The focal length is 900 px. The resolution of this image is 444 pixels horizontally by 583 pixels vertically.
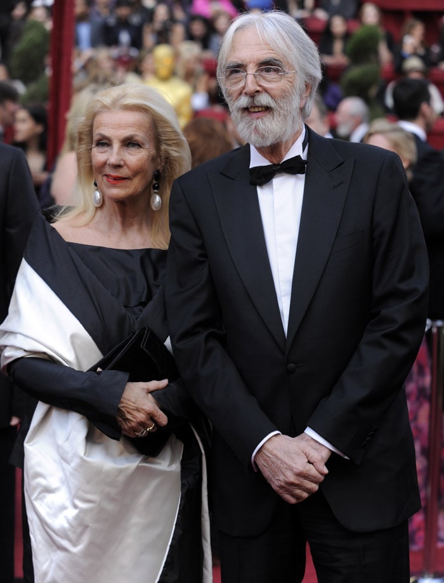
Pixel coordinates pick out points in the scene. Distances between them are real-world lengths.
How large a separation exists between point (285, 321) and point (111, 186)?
33.0 inches

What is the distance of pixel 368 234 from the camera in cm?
261

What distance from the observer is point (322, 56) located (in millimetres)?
13477

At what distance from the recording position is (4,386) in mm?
3389

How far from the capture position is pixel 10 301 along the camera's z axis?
10.5ft

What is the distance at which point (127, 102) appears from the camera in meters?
3.08

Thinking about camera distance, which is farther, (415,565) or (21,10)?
(21,10)

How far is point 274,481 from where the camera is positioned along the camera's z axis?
8.32 ft

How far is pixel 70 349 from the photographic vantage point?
282 centimetres

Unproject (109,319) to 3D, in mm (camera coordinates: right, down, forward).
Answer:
(-361, 90, 2889)

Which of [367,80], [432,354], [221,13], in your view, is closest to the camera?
[432,354]

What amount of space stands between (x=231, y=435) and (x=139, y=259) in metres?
0.79

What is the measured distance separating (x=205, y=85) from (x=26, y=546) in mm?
9271

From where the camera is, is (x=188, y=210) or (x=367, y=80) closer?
(x=188, y=210)

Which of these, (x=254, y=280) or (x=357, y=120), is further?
(x=357, y=120)

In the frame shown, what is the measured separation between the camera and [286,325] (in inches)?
103

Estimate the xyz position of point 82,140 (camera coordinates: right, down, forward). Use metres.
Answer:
(-0.50, -0.54, 3.21)

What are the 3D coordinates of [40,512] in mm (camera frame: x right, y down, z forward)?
(-566, 690, 2805)

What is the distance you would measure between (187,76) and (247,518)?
916cm

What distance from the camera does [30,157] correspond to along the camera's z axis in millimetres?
7418

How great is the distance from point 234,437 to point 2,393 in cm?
117

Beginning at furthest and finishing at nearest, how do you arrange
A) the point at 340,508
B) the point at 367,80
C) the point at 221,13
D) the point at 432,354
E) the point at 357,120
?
the point at 221,13 > the point at 367,80 > the point at 357,120 > the point at 432,354 > the point at 340,508

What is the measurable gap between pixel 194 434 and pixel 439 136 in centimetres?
970
